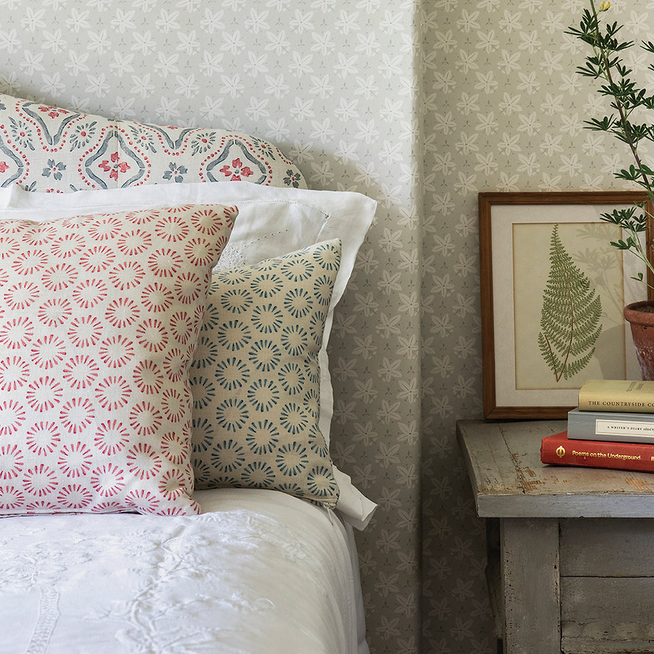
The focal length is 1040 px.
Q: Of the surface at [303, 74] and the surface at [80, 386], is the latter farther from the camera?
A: no
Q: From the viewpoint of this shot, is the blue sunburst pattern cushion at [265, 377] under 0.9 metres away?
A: no
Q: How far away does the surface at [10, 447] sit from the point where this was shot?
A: 1.55 metres
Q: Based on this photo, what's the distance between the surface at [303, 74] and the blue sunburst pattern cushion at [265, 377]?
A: 0.73 metres
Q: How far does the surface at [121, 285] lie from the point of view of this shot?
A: 1.59 metres
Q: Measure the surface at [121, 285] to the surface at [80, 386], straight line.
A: 0.17 metres
